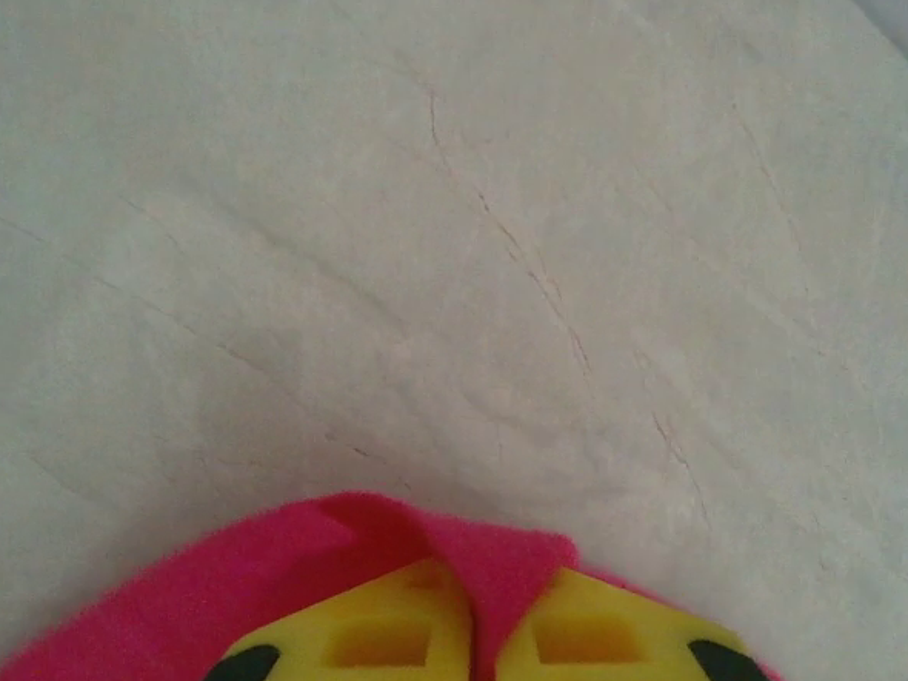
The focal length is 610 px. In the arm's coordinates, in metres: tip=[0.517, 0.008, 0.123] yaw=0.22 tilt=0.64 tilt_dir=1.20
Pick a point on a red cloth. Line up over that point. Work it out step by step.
Red cloth: at (134, 654)
Spot straight below the gripper: (360, 492)
Error right in the picture: about -0.059 m
Error up in the picture: about -0.038 m
Picture right, in the arm's axes = (cos(yaw), sin(yaw)) = (cos(0.22), sin(0.22)) = (0.976, 0.218)
Picture up, in the arm's axes = (-sin(yaw), cos(yaw)) = (-0.218, 0.976)
Move = error right * picture right + error up * picture up = -0.059 * (0.976, 0.218) + (-0.038) * (-0.218, 0.976) = (-0.049, -0.050) m
Goal = tip + move = (0.517, 0.008) + (-0.049, -0.050) = (0.468, -0.042) m
Distance to move = sqrt((-0.049)^2 + (-0.050)^2) = 0.070 m
Lined up already (within 0.02 m)? 0.070 >= 0.02, so no
